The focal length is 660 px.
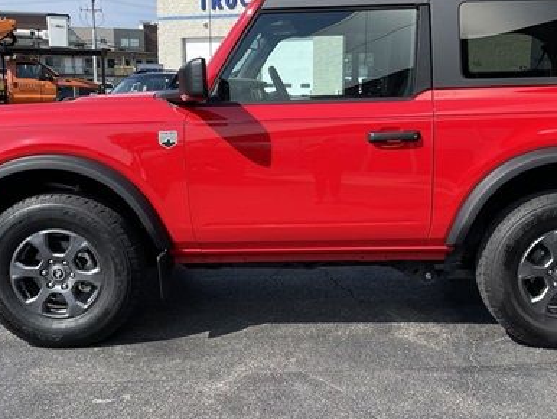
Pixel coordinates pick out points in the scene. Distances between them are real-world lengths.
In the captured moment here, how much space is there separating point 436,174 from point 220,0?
27.7m

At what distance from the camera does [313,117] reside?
142 inches

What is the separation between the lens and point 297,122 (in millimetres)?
3608

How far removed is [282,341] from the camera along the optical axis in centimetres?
393

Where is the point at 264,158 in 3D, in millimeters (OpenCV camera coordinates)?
(-74, -282, 3633)

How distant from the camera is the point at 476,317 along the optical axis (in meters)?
4.29

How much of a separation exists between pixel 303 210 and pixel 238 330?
0.95 meters

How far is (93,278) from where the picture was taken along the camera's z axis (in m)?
3.81

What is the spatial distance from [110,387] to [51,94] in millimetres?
21013

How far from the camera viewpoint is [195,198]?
3.71 metres

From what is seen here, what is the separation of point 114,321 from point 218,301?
1.02 m

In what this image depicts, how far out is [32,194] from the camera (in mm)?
3973

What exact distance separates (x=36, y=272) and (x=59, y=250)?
0.17 m

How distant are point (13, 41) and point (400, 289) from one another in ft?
66.9

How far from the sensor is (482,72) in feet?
11.8

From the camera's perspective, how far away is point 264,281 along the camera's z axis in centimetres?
516

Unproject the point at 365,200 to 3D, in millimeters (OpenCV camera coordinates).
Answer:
(491, -52, 3665)

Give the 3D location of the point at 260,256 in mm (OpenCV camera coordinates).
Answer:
(-105, 277, 3874)
